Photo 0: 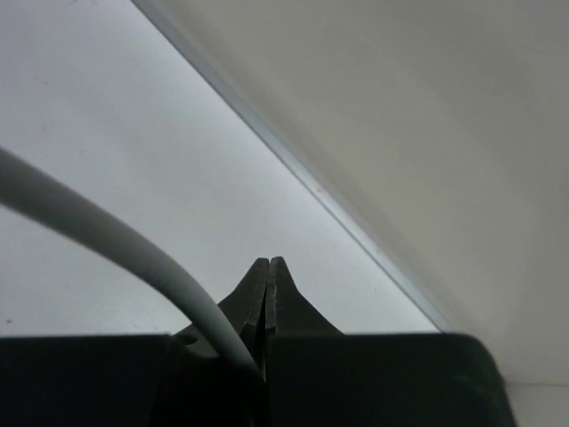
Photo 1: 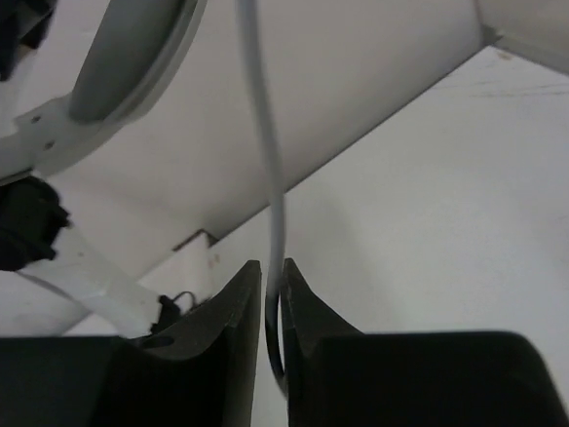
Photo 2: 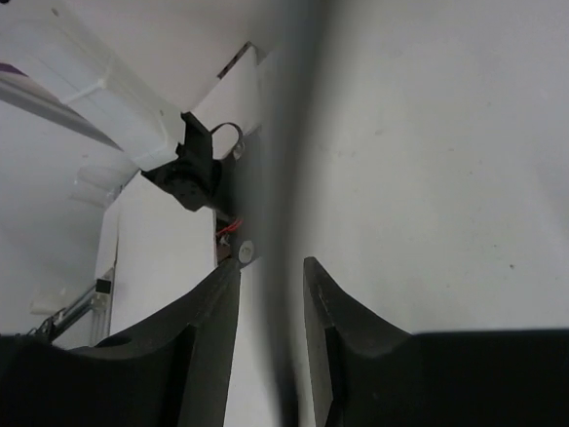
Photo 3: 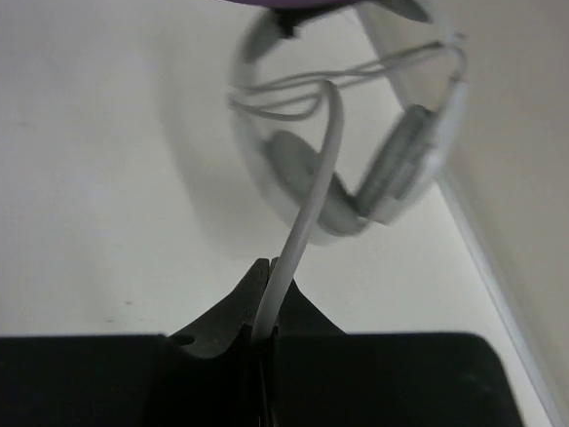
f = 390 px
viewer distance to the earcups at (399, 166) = 32.7cm
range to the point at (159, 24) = 54.6cm
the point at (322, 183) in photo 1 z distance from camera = 75.3cm
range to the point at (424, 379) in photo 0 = 3.1cm
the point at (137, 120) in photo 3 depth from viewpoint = 50.2cm
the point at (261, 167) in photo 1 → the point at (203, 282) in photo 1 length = 27.4cm
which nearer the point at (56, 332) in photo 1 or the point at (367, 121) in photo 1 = The point at (367, 121) in photo 1
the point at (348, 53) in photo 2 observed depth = 46.5cm
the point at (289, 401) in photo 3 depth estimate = 3.0cm
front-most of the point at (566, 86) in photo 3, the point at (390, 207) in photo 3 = The point at (390, 207) in photo 3
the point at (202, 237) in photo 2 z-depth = 58.7cm
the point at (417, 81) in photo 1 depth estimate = 81.7cm
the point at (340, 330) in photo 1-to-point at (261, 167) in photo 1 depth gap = 76.5cm
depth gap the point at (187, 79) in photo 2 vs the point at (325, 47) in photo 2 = 21.8cm
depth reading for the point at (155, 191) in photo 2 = 79.5cm
